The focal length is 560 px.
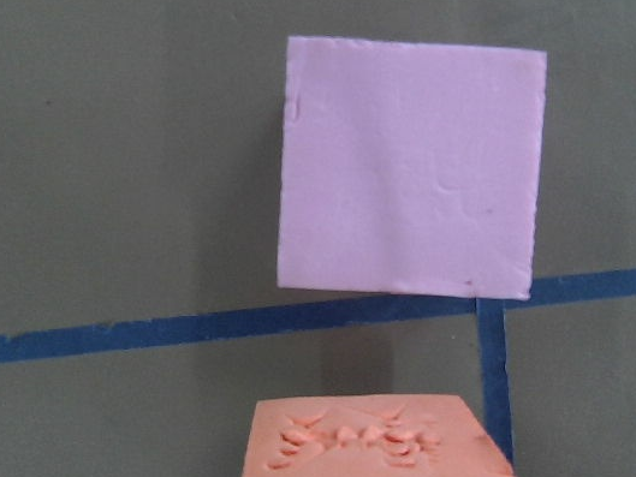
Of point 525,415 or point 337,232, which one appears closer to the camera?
point 337,232

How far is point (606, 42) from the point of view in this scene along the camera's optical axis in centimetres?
19.1

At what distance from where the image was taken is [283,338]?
0.195 meters

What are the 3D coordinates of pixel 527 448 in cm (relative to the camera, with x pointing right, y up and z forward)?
(7.6, -7.6, 20.0)

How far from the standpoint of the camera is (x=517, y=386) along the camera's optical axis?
19.8cm

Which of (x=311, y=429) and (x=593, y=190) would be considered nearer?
(x=311, y=429)

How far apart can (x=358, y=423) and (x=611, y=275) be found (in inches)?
4.53

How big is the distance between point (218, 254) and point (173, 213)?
20 mm

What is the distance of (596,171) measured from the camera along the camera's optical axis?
7.62 inches

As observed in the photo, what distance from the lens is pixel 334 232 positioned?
13.4 cm

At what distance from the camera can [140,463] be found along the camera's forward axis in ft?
0.646

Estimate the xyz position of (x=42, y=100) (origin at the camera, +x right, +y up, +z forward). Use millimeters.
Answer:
(-91, 46, 188)

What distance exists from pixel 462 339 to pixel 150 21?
152 millimetres

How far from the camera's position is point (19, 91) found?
0.188 metres

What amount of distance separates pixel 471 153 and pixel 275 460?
85 mm

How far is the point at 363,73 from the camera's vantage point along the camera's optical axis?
5.19 inches

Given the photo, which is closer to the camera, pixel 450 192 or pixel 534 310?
pixel 450 192

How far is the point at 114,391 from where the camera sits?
0.195m

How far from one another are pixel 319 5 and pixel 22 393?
16.7 centimetres

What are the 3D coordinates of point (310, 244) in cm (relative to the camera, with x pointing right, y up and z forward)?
(-0.2, -0.1, 13.4)

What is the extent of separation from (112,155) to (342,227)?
97mm
